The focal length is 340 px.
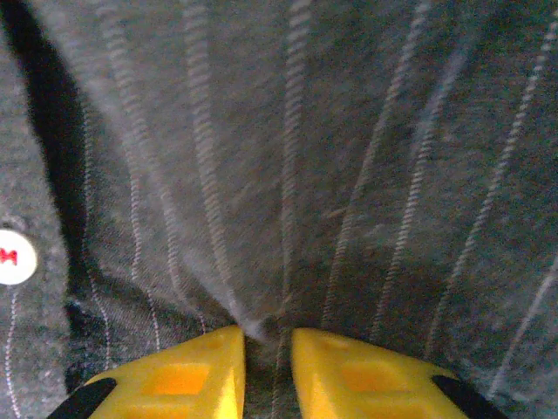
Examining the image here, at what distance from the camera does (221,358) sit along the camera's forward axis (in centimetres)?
7.2

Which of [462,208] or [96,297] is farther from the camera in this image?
[96,297]

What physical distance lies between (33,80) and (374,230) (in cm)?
8.0

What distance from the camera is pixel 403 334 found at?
0.250 feet

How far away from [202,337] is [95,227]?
0.037 m

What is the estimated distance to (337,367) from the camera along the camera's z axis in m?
0.068

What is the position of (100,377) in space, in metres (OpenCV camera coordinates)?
(-0.034, 0.032, 0.065)

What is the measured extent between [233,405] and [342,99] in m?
0.064

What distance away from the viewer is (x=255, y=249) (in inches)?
3.00

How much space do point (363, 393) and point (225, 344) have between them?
0.107 ft

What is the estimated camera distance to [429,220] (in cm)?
6.8

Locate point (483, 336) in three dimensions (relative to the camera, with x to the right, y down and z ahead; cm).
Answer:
(4.3, 2.6, 7.2)

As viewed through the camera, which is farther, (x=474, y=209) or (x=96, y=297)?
(x=96, y=297)

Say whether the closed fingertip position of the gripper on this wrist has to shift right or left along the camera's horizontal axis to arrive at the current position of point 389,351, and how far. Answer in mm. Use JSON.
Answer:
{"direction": "right", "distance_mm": 24}

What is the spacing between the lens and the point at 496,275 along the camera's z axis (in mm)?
66

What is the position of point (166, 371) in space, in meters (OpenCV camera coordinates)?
(-0.023, 0.032, 0.070)

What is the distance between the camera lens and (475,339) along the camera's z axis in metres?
0.072

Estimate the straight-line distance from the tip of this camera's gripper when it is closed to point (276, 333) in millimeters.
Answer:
12

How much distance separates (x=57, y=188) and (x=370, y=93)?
73 mm

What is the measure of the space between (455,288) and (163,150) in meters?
0.067

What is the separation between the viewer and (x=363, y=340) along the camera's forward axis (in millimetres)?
79

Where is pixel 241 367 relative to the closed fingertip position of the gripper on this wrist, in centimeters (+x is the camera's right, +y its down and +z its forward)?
(-0.9, 0.0, -1.4)

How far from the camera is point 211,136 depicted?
69 millimetres
